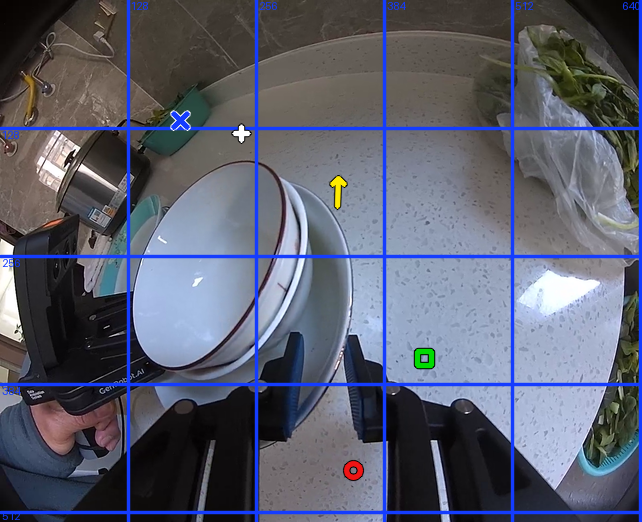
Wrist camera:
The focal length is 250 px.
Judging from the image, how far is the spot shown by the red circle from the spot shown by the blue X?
0.621 meters.
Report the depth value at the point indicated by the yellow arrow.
0.203 meters.
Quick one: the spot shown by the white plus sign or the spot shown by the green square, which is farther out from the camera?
The spot shown by the white plus sign.
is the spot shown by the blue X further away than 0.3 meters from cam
Yes.
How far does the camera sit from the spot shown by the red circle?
0.119 meters.
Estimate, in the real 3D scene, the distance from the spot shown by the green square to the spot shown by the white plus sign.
0.374 meters.
